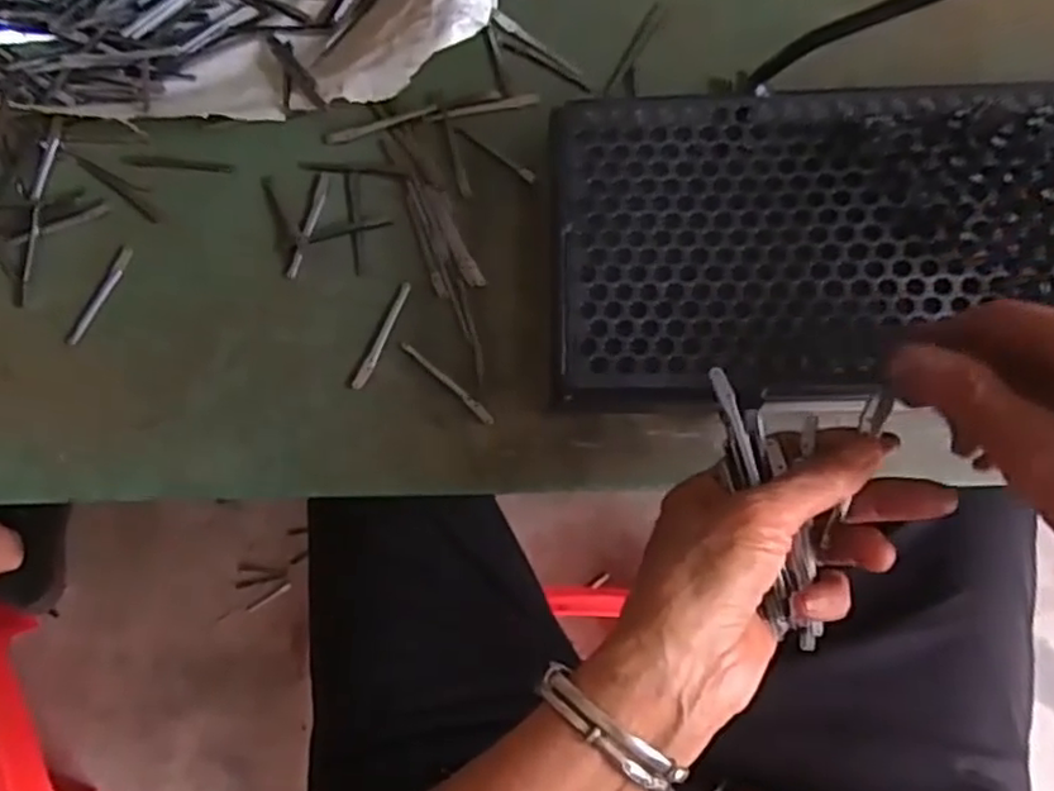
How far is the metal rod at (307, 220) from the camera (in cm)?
46.0
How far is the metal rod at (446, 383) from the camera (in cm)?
44.0
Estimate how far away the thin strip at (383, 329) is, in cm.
44.7
